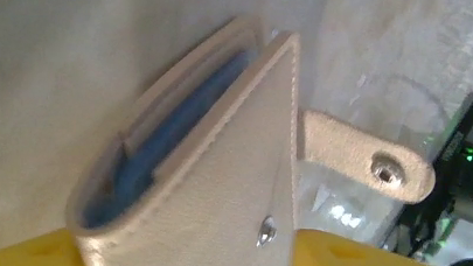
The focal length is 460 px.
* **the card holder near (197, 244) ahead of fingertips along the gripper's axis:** 7 mm
